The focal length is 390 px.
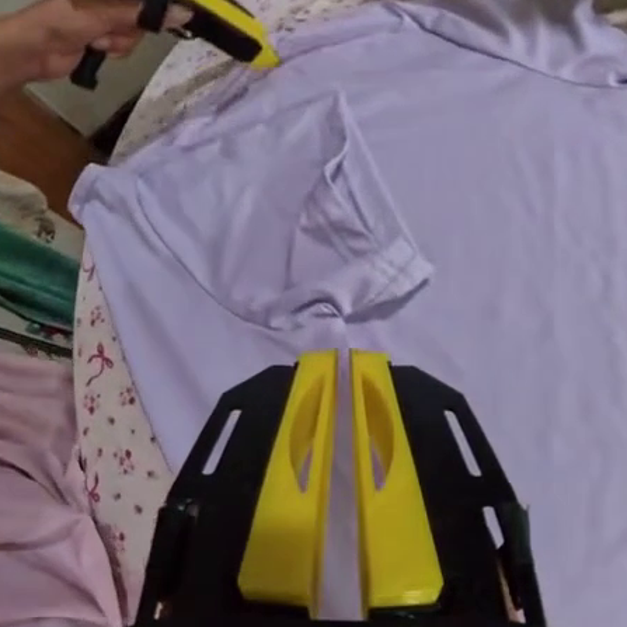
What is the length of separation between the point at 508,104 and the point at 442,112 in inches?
2.38

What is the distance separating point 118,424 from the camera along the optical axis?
315 mm

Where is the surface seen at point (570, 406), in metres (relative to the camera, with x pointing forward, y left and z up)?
(0.211, -0.163, -0.055)

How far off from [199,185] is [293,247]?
0.14 meters

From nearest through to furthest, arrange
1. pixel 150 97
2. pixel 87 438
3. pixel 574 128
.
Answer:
pixel 574 128 → pixel 87 438 → pixel 150 97

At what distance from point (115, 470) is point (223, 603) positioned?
0.31 meters

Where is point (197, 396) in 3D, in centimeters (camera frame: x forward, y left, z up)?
(29.7, 9.2, -6.4)

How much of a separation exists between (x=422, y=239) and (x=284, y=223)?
115mm

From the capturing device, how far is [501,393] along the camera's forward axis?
8.99 inches

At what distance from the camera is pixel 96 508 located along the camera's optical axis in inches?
11.68

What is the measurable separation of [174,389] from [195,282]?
9.3 cm

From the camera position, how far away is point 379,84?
34.7 cm

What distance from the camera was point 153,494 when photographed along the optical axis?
0.28 metres

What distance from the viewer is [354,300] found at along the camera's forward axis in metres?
0.28

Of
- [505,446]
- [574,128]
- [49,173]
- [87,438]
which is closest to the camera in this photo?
[505,446]

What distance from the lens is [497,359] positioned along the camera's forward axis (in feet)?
0.77

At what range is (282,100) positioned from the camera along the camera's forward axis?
0.38m

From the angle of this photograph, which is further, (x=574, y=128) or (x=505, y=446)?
(x=574, y=128)

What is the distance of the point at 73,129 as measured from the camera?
6.270 ft

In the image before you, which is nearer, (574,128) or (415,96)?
(574,128)

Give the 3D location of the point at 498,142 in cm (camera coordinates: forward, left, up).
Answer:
(28.8, -15.0, 14.4)

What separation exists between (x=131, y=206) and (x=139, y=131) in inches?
5.13

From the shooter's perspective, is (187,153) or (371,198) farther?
(187,153)
